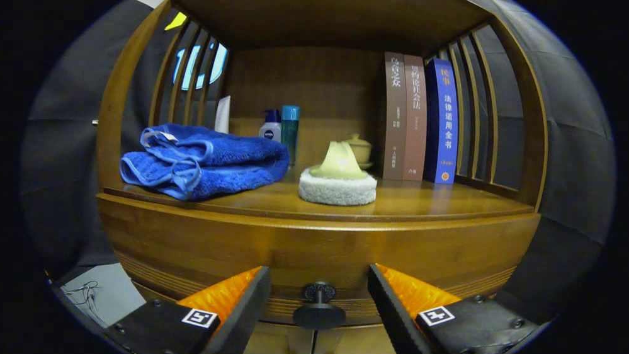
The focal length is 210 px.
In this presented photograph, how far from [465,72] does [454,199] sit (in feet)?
0.988

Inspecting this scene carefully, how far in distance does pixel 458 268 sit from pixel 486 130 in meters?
0.279

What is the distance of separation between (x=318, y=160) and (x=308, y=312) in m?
0.409

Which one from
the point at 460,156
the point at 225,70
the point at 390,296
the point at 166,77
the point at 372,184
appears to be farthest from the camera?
the point at 225,70

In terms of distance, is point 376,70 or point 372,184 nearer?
point 372,184

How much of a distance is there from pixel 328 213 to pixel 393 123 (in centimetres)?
24.2

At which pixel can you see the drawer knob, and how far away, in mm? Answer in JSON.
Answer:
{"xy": [318, 310], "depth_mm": 98}

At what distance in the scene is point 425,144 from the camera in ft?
1.020

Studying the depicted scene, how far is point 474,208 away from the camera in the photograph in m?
0.154

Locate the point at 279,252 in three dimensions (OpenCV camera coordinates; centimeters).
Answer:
(-2.4, 5.9, 13.2)

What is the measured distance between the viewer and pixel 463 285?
132mm

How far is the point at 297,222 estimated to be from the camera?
0.456ft

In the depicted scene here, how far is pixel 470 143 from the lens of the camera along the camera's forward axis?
286 mm

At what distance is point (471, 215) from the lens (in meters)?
0.140

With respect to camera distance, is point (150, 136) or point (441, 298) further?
point (150, 136)

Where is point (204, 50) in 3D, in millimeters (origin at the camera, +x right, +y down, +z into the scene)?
(-231, -306, 305)

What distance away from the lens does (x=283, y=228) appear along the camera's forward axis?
0.129m

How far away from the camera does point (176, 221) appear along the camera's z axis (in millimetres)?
131
